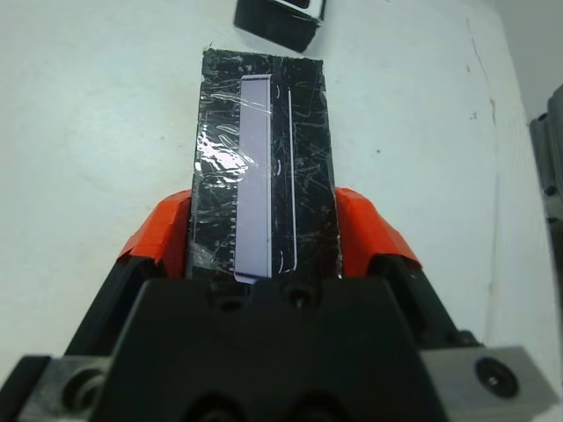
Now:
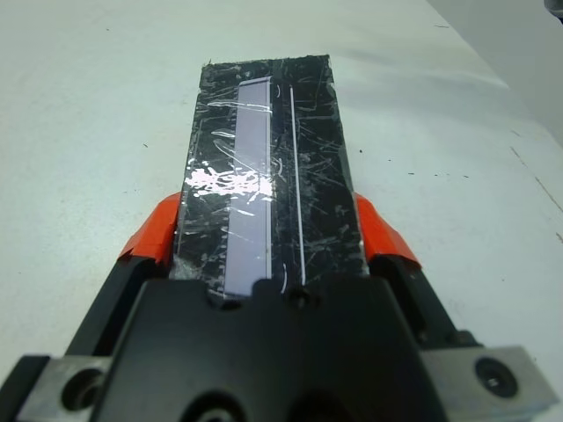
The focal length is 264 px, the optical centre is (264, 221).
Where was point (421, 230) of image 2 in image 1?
[378, 25]
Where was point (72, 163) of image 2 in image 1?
out of view
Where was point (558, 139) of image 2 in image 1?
[509, 26]
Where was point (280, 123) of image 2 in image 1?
moved
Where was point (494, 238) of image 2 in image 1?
[422, 46]
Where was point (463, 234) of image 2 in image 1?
[403, 36]
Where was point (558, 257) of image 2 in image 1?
[458, 70]
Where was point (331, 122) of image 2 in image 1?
moved
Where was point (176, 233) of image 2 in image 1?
moved
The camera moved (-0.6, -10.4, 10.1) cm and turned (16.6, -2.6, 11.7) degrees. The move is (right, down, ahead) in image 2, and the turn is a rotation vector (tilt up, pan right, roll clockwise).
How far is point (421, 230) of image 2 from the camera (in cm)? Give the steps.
Same point in image 1: (378, 25)
Lens distortion: small
With the camera's turn undone = (378, 25) rotated by (-16.6, 2.6, -11.7) degrees = (344, 106)
Disparity in y = 106 - 230 = -124 px
Pixels from centre = 106 - 221 = -115 px
Depth = (focal length * move down - pixels from centre * move ahead) / disparity = (264 * (-10.4) - (-115) * 10.1) / (-124) = (-2745.6 - (-1161.5)) / (-124) = -1584.1 / (-124) = 12.8 cm
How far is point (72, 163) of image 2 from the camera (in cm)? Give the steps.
Same point in image 1: out of view, so can't triangulate
Estimated depth: about 12.2 cm
